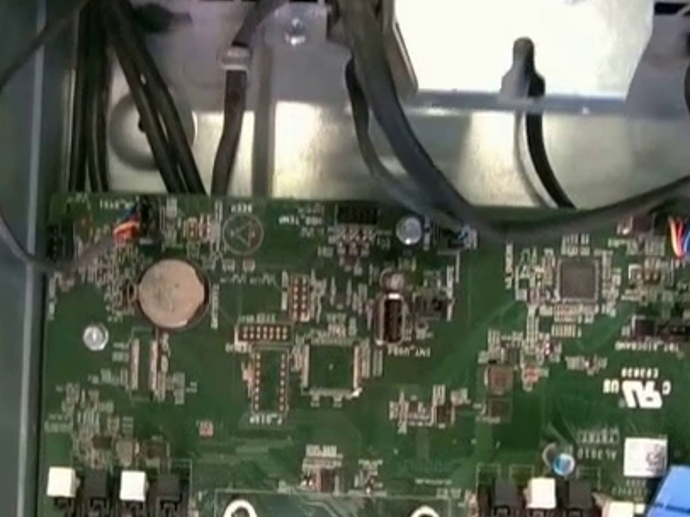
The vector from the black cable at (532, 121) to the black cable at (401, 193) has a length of 3.2 inches.
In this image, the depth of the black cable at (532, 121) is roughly 8.2 inches.
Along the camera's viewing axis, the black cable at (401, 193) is 6.0 inches out.
